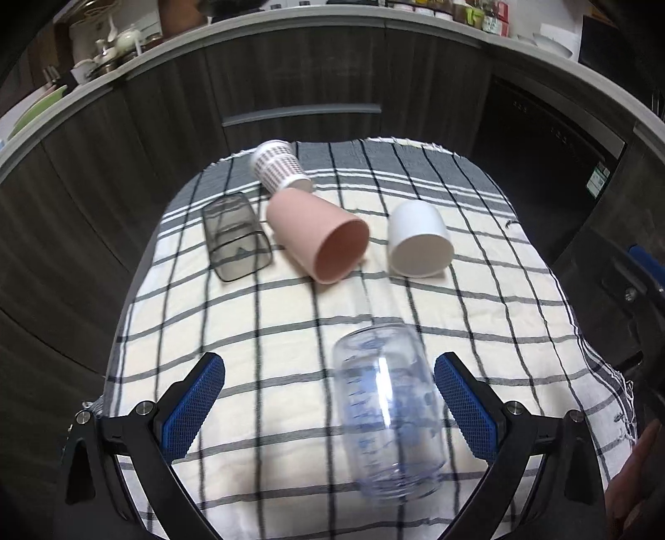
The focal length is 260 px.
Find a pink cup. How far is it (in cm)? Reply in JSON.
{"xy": [317, 224], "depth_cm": 22.8}
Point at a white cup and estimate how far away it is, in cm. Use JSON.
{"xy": [421, 250], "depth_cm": 23.9}
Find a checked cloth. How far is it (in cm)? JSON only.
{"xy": [264, 469], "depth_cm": 16.6}
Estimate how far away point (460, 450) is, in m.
0.166
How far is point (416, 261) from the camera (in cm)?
25.3
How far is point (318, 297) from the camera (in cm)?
26.4
